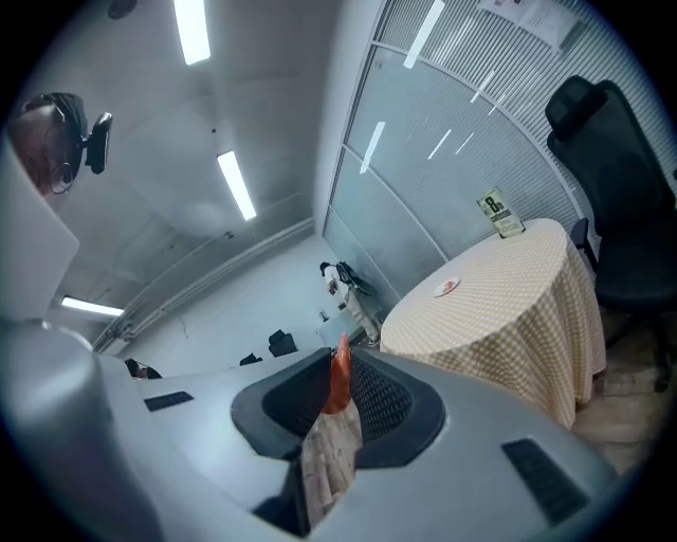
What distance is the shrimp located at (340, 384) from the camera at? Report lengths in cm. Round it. About 10 centimetres.
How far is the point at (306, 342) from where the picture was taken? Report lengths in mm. About 3025 millimetres.
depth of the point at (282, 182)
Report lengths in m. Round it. About 2.91 metres.
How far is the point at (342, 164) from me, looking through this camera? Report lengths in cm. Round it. About 180 centimetres.
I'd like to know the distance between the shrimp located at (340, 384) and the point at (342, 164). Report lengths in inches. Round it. About 86 inches.
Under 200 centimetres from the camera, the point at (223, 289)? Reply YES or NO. NO.
